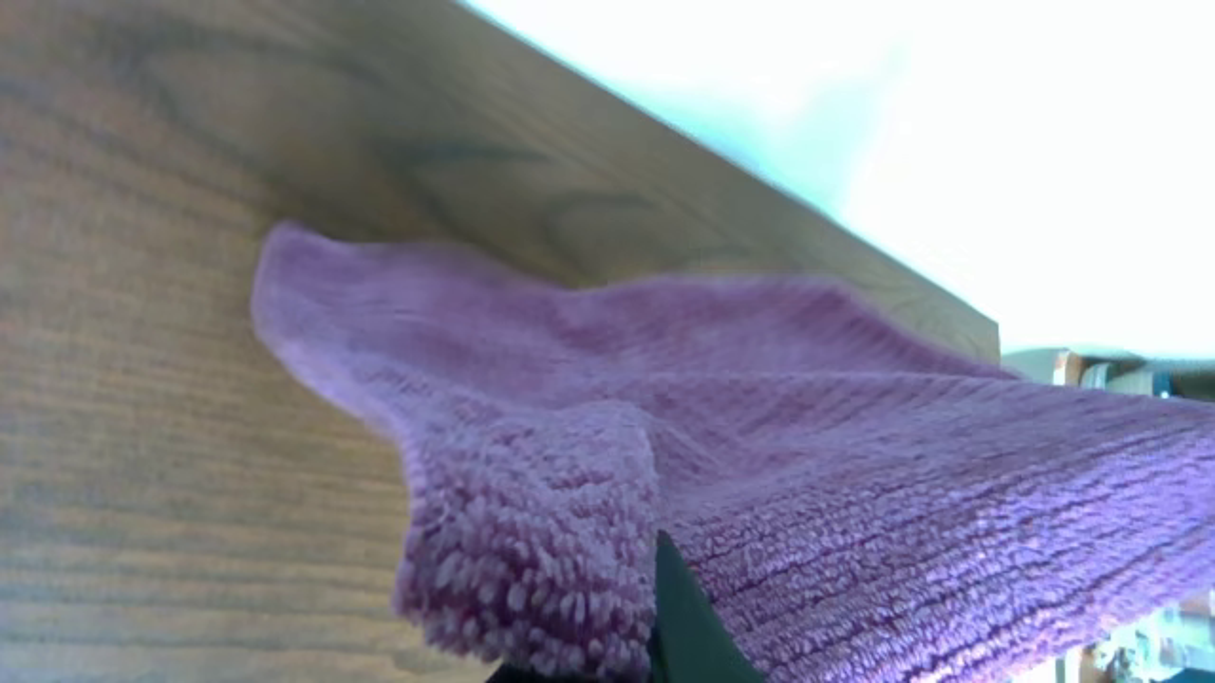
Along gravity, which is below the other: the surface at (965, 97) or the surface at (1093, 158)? surface at (965, 97)
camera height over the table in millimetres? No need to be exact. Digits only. 293
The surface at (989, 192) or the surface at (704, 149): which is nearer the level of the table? surface at (704, 149)
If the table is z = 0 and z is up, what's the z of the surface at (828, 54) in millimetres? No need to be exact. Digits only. 101
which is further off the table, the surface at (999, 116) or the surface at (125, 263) surface at (999, 116)
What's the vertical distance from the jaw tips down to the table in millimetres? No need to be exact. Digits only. 219
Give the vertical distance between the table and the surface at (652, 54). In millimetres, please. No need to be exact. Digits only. 26
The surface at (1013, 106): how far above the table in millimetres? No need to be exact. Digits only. 164
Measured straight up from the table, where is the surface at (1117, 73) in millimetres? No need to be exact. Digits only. 223
